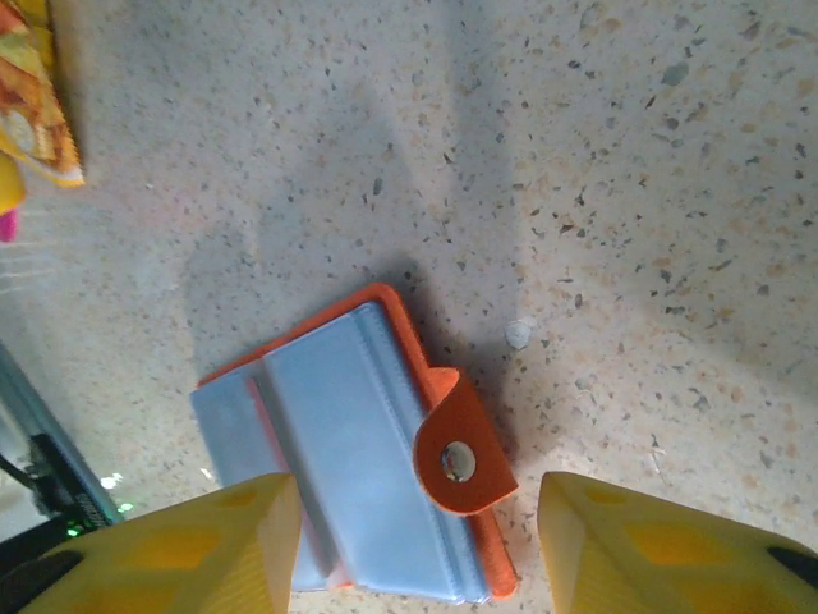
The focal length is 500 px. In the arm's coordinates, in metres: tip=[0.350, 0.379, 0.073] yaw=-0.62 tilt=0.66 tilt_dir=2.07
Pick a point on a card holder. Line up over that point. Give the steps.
Card holder: pixel (347, 462)
Where the gripper would land: (538, 402)
Error right in the image ≈ -0.063 m
Error up in the image ≈ -0.031 m
Image right, in the arm's axes = (cos(yaw), sin(yaw)) = (cos(-0.62), sin(-0.62)) = (0.814, -0.581)
Image up, in the arm's axes = (-sin(yaw), cos(yaw)) = (0.581, 0.814)
Move = error right × image right + error up × image up = -0.063 × (0.814, -0.581) + (-0.031) × (0.581, 0.814) = (-0.069, 0.011) m
New position = tip + move = (0.350, 0.379) + (-0.069, 0.011) = (0.281, 0.390) m
Distance to move = √((-0.069)² + 0.011²) = 0.070 m
Lined up to begin with (within 0.02 m)? 0.070 ≥ 0.02, so no
